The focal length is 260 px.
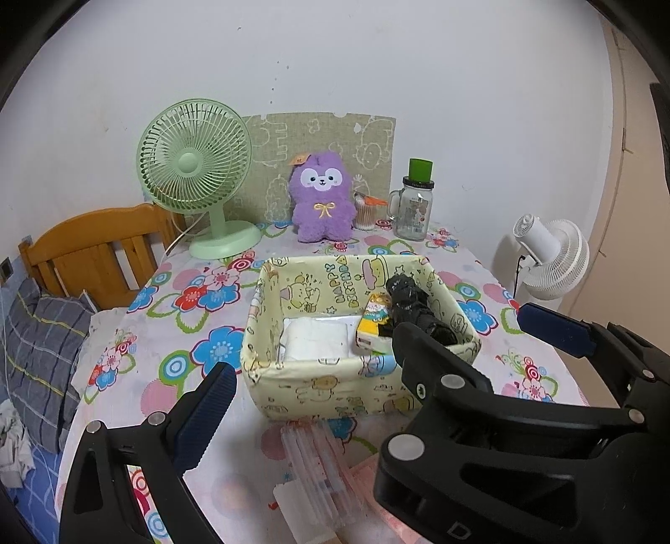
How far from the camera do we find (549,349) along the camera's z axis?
29.9 centimetres

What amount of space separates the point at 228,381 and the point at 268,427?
15.6cm

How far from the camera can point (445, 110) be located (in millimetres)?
512

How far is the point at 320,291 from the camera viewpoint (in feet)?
1.029

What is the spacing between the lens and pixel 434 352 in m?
0.085

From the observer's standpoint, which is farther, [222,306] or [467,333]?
[222,306]

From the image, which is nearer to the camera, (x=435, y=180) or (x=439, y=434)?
(x=439, y=434)

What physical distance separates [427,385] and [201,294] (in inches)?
16.22

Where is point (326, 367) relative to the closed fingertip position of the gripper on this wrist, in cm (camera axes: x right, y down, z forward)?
(-0.7, 1.7, 4.3)

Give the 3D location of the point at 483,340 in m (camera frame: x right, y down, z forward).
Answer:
(0.210, 0.068, 0.324)

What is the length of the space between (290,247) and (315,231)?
62 mm

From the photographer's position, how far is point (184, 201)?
1.247 ft

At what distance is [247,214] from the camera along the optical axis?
0.629 meters

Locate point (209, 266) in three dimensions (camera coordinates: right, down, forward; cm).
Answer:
(-25.3, -5.1, 46.2)

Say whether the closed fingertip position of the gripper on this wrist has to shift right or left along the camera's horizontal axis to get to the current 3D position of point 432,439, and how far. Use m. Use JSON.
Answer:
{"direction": "right", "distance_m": 0.022}

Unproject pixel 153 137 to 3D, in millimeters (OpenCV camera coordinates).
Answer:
(-310, -261, 289)

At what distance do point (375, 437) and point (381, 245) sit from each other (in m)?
0.415

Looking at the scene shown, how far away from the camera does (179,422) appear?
0.214 feet

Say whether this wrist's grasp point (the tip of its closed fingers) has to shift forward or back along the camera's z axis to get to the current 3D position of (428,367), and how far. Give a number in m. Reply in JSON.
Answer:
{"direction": "back", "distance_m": 0.049}

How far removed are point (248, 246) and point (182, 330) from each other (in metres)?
0.255

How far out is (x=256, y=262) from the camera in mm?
480

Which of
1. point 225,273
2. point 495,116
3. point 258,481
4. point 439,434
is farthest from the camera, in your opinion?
point 495,116

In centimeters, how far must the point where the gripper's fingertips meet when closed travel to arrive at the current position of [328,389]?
7.5

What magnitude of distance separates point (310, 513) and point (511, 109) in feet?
3.199

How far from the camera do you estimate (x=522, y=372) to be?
0.271m

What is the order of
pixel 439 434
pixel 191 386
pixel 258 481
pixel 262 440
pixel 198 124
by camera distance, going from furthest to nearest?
pixel 198 124, pixel 191 386, pixel 262 440, pixel 258 481, pixel 439 434

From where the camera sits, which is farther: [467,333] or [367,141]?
[367,141]
